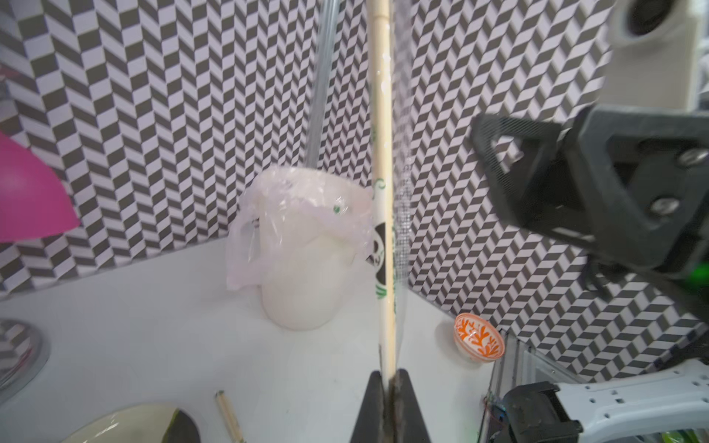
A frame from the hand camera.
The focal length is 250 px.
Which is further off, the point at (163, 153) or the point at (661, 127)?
The point at (163, 153)

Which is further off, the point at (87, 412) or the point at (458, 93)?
The point at (458, 93)

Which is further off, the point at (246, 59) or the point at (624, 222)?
The point at (246, 59)

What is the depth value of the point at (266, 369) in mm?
406mm

